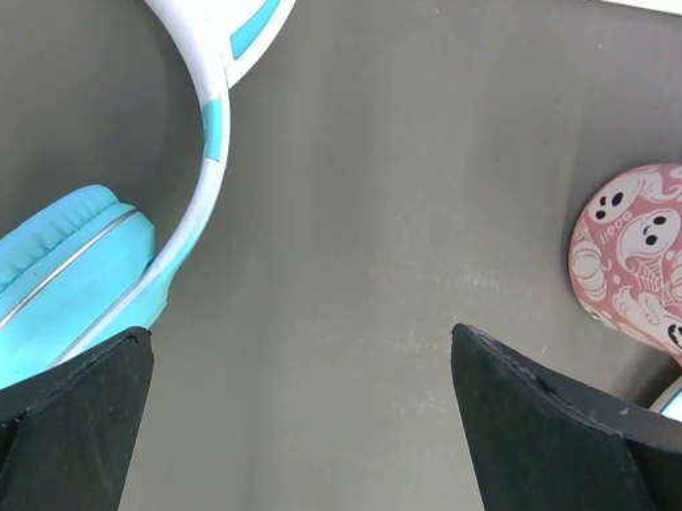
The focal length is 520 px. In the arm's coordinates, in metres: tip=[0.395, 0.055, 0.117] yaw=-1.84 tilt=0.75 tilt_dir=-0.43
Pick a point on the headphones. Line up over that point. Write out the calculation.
Headphones: at (75, 277)
Where the gripper would land: (271, 287)
Error right in the picture ≈ -0.068 m
Error up in the picture ≈ 0.016 m
Picture right, in the arm's axes = (cos(yaw), sin(yaw)) = (cos(-1.84), sin(-1.84)) = (-0.266, -0.964)
Picture up, in the arm's axes = (-sin(yaw), cos(yaw)) = (0.964, -0.266)
Move = error right × picture right + error up × picture up = -0.068 × (-0.266, -0.964) + 0.016 × (0.964, -0.266) = (0.034, 0.061) m
Target = tip + move = (0.395, 0.055) + (0.034, 0.061) = (0.429, 0.116) m
Distance to move = √(0.034² + 0.061²) = 0.070 m
Lined up before moving (within 0.02 m)? 0.070 ≥ 0.02, so no
